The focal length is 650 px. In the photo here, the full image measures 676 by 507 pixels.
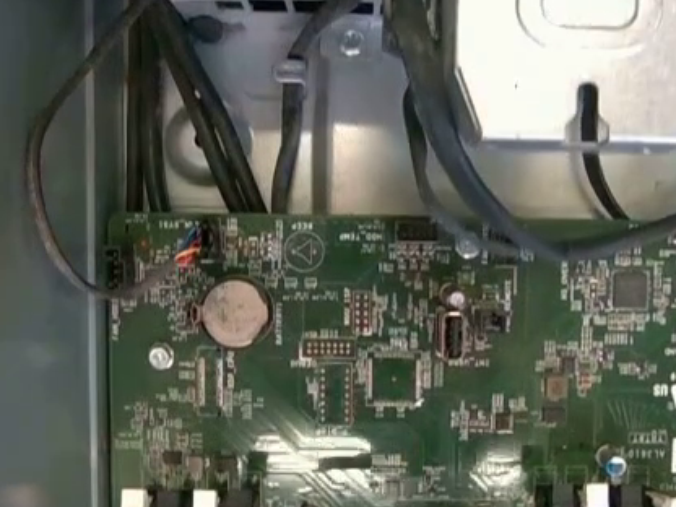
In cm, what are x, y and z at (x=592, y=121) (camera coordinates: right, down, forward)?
(4.7, -2.4, 11.7)

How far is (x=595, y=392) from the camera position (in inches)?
7.77

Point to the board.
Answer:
(384, 385)

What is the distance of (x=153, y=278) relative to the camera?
0.613ft

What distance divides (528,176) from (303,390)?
10.1cm

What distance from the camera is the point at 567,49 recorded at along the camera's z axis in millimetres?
117

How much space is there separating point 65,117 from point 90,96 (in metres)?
0.017

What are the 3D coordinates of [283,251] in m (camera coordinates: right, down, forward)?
(-0.017, -0.001, 0.201)

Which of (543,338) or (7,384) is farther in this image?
(543,338)

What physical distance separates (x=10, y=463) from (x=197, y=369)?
0.201 feet

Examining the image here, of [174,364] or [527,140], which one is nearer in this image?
[527,140]

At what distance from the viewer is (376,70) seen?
0.702ft

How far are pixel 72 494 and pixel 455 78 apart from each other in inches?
6.08

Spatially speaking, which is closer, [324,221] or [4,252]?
[4,252]

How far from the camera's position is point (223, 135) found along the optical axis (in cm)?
21.0

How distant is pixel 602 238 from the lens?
0.618ft

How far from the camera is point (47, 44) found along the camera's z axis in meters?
0.172

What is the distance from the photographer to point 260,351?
7.93 inches
